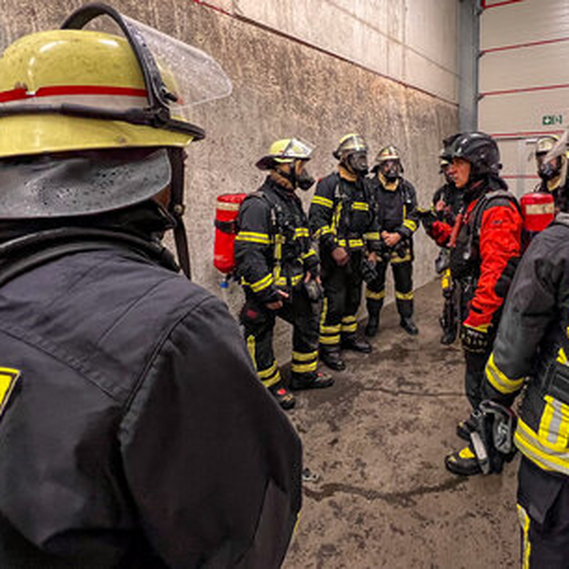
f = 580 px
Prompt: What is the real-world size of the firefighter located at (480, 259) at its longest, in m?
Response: approximately 1.55 m

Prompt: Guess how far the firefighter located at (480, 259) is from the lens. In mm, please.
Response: approximately 2799 mm

